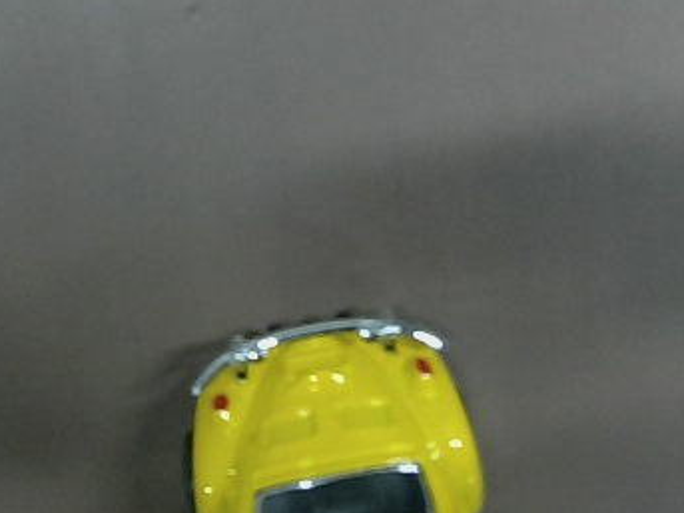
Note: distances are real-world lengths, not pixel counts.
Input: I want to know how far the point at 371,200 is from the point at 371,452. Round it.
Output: around 5 cm
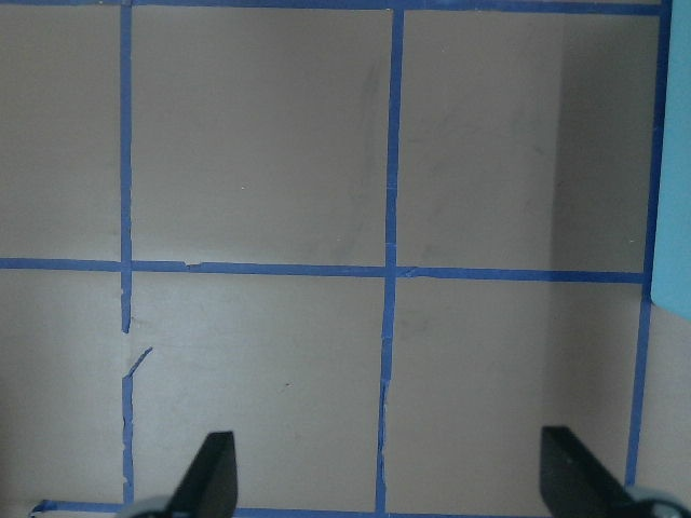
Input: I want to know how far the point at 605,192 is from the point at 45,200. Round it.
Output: around 51 cm
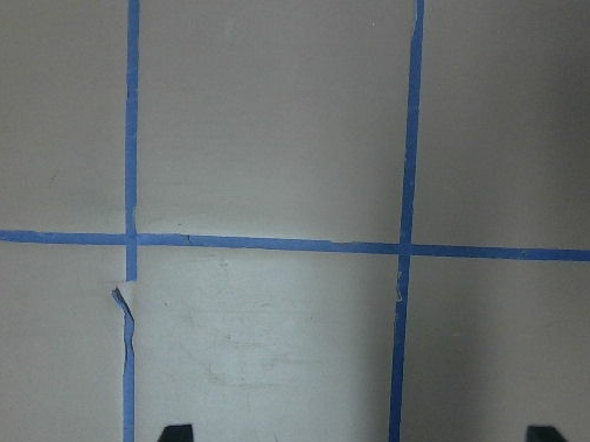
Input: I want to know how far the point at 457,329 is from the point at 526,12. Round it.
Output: around 28 cm
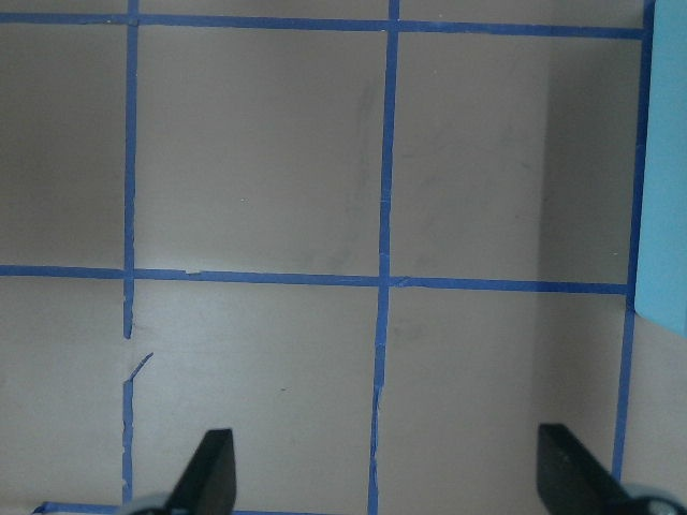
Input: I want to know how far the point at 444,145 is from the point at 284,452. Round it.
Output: around 34 cm
